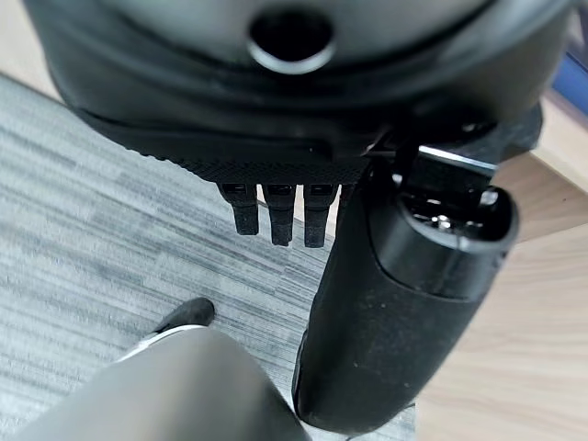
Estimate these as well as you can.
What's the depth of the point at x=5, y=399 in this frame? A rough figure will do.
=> around 45 centimetres
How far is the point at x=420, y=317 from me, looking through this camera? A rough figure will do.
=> around 6 centimetres
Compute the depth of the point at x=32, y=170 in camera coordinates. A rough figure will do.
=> around 53 centimetres
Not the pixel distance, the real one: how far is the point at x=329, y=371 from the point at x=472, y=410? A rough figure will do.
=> around 56 centimetres
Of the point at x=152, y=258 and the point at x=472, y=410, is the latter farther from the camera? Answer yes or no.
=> no
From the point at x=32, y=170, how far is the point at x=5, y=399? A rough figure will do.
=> around 40 centimetres
